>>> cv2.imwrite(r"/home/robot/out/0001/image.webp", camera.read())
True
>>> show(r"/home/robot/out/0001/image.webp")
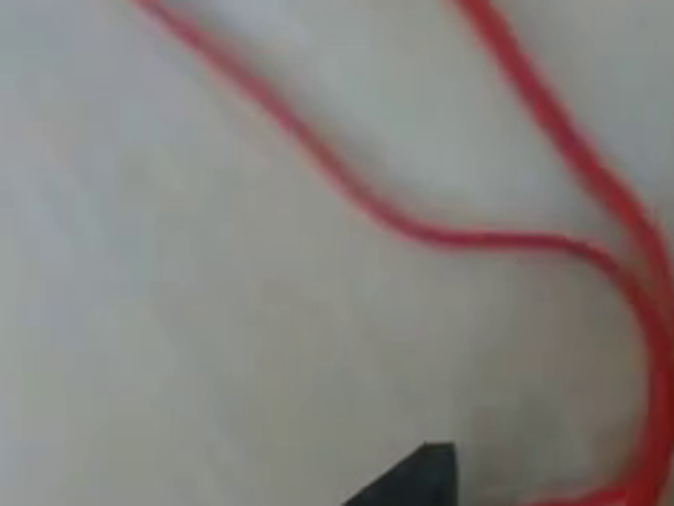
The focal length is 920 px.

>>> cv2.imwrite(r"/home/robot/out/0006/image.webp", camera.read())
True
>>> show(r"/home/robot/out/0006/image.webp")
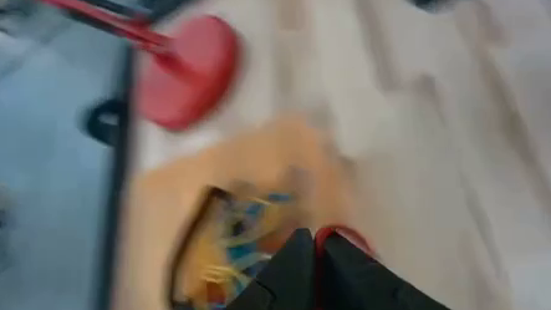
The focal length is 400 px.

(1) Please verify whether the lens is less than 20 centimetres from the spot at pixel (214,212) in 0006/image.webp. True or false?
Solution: False.
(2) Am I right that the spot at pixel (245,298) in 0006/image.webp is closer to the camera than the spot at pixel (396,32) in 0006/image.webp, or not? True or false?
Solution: True.
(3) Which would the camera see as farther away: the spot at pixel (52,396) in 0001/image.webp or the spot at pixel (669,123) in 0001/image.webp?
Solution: The spot at pixel (52,396) in 0001/image.webp.
